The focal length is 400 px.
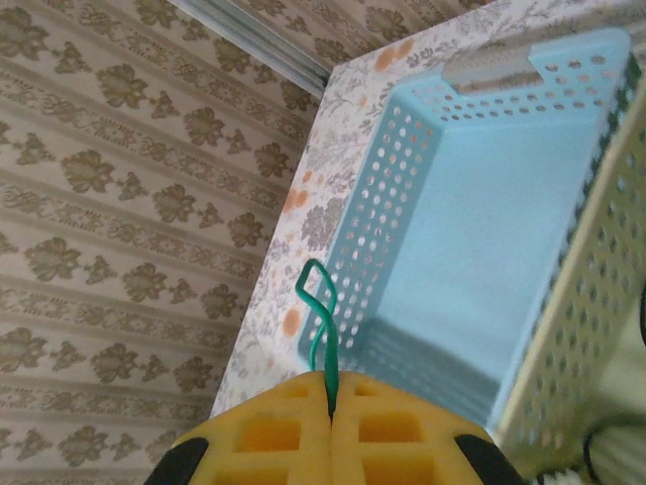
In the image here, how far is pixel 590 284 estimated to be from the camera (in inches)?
8.62

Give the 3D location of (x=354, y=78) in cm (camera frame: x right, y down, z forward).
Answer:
(4.6, -26.2, 62.8)

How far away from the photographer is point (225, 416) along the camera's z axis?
7.0cm

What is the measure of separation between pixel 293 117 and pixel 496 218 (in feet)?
1.695

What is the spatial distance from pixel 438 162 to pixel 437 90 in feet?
0.272

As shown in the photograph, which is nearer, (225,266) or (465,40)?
(465,40)

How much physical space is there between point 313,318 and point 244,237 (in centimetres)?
38.9

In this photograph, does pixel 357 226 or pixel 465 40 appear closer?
pixel 357 226

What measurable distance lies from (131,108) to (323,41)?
1.085 ft

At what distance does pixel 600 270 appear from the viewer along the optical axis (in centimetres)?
22.5

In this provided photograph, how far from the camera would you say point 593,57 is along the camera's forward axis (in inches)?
9.73

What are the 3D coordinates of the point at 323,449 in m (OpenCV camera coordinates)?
(0.000, 0.032, 0.061)

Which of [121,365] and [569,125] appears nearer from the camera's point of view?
[569,125]

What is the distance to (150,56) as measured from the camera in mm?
614

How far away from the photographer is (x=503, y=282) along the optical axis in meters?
0.322

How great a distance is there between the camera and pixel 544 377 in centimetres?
21.6

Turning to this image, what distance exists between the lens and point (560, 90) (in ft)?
0.941

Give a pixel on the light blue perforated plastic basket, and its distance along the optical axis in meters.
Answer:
(405, 182), 0.414 meters
